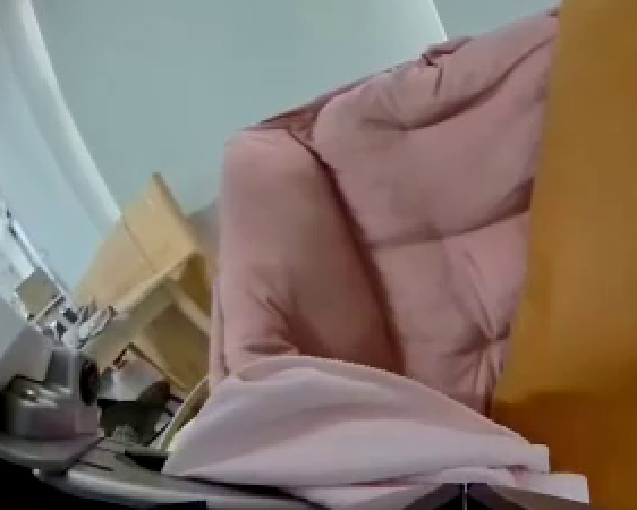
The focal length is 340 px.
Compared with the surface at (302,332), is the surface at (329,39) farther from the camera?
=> yes
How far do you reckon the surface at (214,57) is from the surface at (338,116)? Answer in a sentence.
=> Measured point to point, the surface at (214,57) and the surface at (338,116) are 77.8cm apart.
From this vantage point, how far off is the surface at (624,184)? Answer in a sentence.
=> Relative to the camera, the surface at (624,184) sits at a depth of 14.6cm.
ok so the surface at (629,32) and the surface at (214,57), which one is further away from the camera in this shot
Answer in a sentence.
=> Of the surface at (629,32) and the surface at (214,57), the more remote from the camera is the surface at (214,57).
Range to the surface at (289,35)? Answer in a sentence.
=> From the lens, the surface at (289,35) is about 86.0cm away.
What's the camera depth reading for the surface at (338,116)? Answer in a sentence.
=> The surface at (338,116) sits 44.6cm from the camera.
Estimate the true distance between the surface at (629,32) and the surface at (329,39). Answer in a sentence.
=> As the crow flies, the surface at (629,32) to the surface at (329,39) is 76.7cm.
